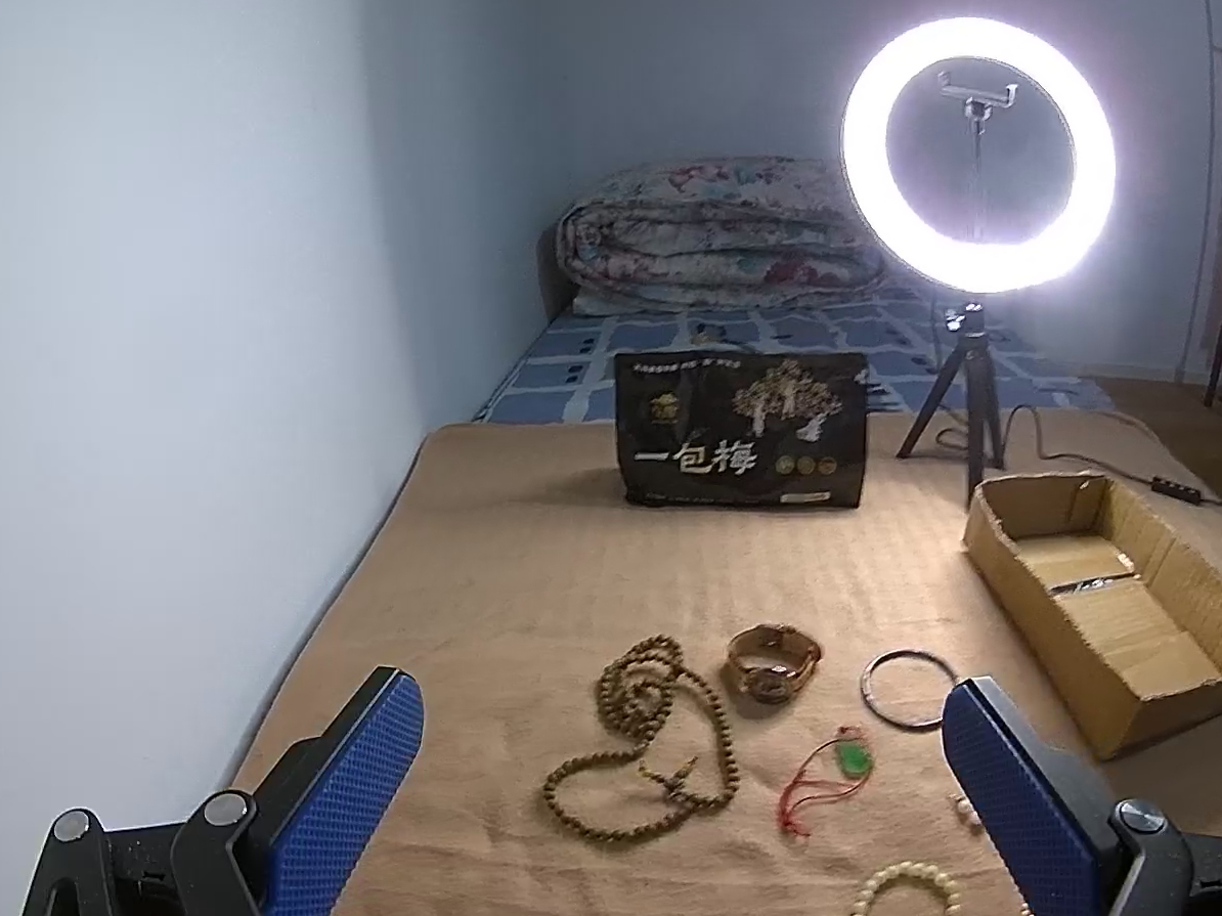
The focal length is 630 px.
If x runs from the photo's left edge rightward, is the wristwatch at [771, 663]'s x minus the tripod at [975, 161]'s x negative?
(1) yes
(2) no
(1) yes
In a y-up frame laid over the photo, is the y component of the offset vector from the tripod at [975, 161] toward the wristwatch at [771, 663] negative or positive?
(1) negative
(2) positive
(1) negative
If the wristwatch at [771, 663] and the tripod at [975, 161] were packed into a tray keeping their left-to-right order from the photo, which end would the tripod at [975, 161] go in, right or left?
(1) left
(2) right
(2) right
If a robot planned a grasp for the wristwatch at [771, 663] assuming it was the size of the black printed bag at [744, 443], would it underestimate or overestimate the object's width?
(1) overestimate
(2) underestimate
(1) overestimate
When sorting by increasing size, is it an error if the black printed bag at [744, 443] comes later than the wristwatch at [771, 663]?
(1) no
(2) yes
(1) no
